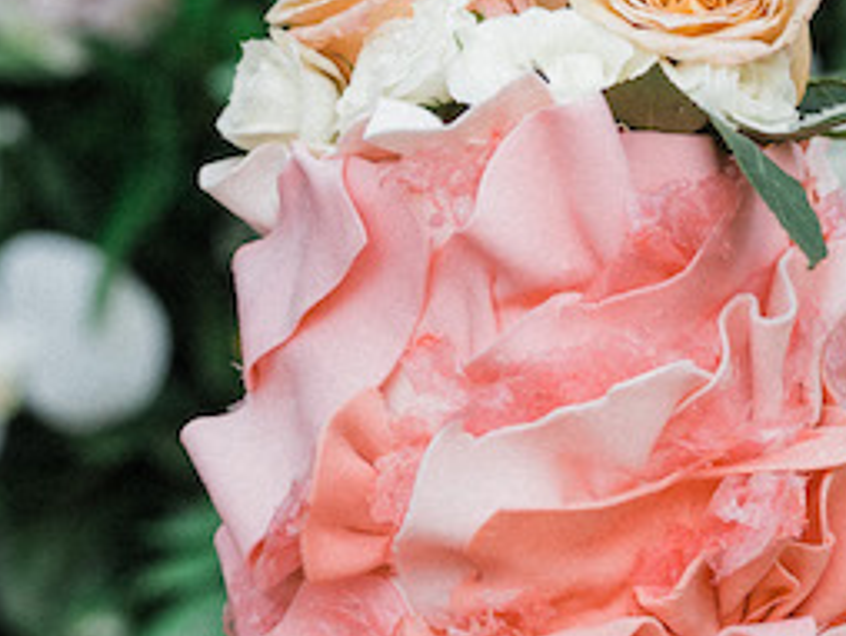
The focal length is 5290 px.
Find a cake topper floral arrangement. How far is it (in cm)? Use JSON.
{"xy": [577, 34], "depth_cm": 124.9}
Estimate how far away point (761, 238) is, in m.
1.247
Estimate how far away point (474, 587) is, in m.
1.216
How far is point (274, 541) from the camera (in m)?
1.247
